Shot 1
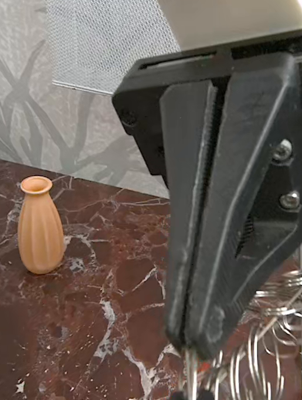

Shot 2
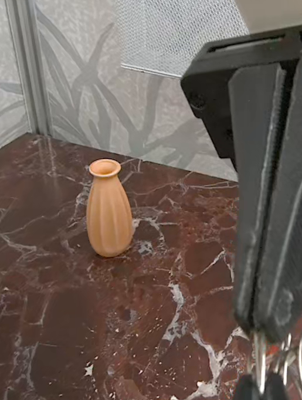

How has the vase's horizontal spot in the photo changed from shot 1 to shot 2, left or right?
Right.
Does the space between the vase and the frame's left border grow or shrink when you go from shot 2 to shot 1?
Shrink.
